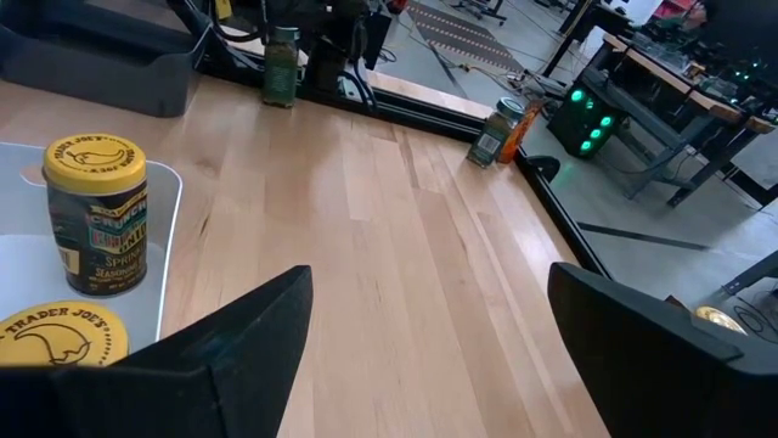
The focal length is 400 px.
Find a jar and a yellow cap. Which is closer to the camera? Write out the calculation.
Jar: pixel (503, 119), depth ~ 61.6 cm
Yellow cap: pixel (92, 162), depth ~ 22.7 cm
Compare the depths: 22.7 < 61.6
Closer to the camera: yellow cap
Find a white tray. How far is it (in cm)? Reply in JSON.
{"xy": [33, 285], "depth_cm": 27.0}
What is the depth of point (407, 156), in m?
0.593
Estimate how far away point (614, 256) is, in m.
2.236
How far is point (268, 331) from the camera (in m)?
0.078
